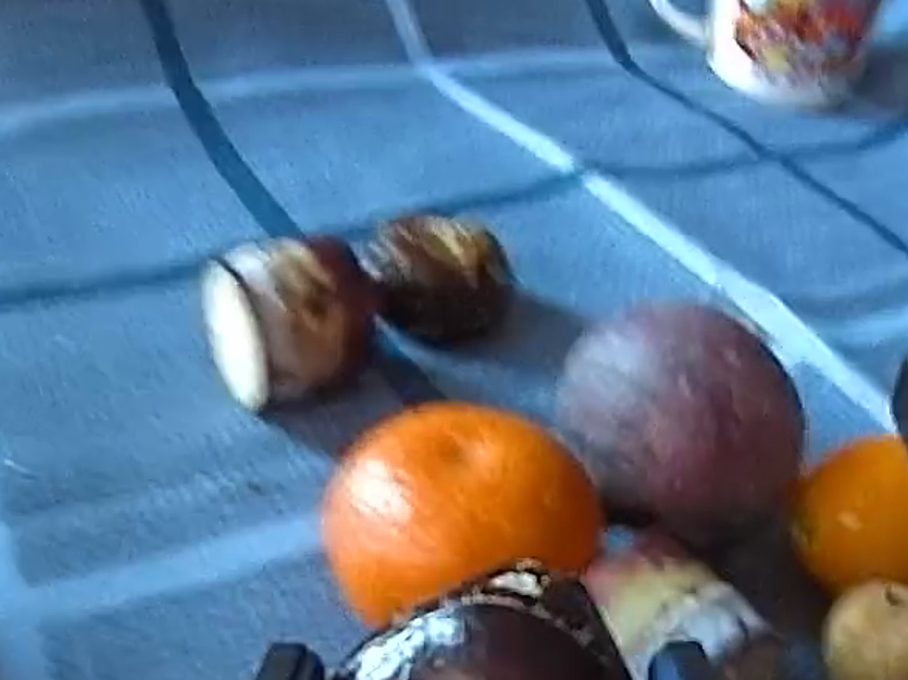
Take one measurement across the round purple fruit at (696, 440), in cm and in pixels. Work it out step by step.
Physical size ≈ 4.8 cm
Edge pixels: (620, 313), (749, 528)
Size in the image = √((749 - 620)² + (528 - 313)²) = 251 px
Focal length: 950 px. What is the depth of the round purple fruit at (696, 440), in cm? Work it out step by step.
Distance = focal length × physical size / size in the image = 950 × 4.8 / 251 = 18.2 cm
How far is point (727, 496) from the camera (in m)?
0.173
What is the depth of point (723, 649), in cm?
13.8
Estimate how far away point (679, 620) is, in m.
0.142
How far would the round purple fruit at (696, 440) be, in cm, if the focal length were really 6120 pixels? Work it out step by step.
Distance = focal length × physical size / size in the image = 6120 × 4.8 / 251 = 117.0 cm
